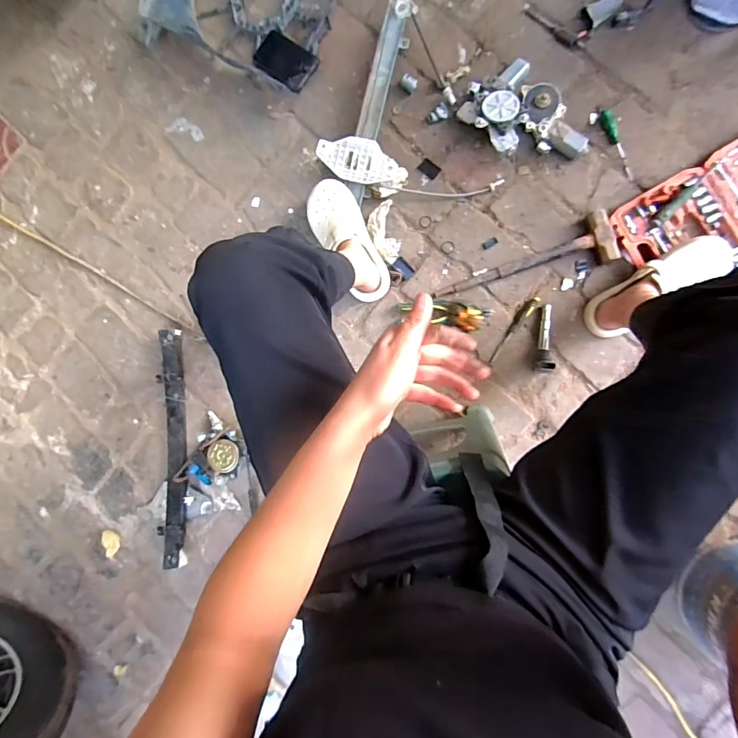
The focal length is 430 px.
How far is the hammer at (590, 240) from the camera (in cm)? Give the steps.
Edge pixels: (433, 295), (619, 248)
True span parallel to the image plane ≈ 38.7 cm
Span in the image = √((619 - 433)² + (295 - 248)²) = 192 px
Depth = focal length · true span / span in the image = 430 · 38.7 / 192 = 86.7 cm
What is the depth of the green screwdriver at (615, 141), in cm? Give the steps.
Edge pixels: (604, 109), (629, 181)
True span parallel to the image plane ≈ 15.3 cm
Span in the image = √((629 - 604)² + (181 - 109)²) = 76 px
Depth = focal length · true span / span in the image = 430 · 15.3 / 76 = 86.6 cm
